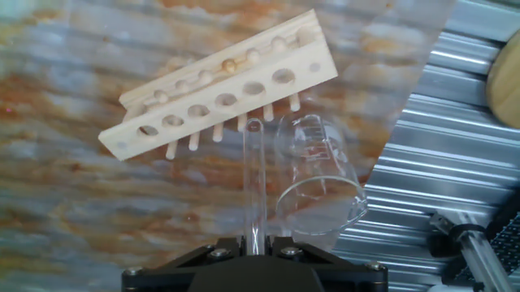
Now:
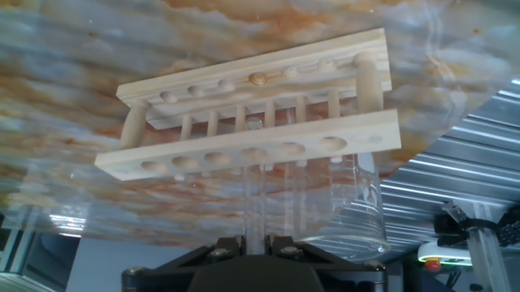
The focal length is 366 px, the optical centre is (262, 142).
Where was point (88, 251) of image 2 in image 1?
out of view
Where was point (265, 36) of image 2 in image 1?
[235, 26]
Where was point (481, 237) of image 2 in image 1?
[474, 244]
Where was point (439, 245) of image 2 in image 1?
[444, 283]
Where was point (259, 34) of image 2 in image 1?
[231, 25]
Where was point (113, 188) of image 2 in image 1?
[111, 233]
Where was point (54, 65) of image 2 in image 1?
[73, 74]
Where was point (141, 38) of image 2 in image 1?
[143, 38]
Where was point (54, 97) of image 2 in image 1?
[69, 112]
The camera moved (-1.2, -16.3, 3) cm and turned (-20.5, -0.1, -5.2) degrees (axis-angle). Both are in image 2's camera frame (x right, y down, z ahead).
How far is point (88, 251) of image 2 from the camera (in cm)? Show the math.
Match in image 1: out of view, so can't triangulate
Depth ~ 97.5 cm
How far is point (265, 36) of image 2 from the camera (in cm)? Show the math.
Match in image 1: (235, 26)
Lens distortion: small
Without the rotation = (235, 26) rotated by (20.5, 0.1, 5.2) degrees = (250, -147)
Disparity in y = -147 - 36 = -183 px
Pixels from centre = -147 - 142 = -289 px
Depth = (focal length * move down - pixels from centre * move ahead) / disparity = (366 * (-16.3) - (-289) * 3) / (-183) = (-5965.8 - (-867)) / (-183) = -5098.8 / (-183) = 27.9 cm
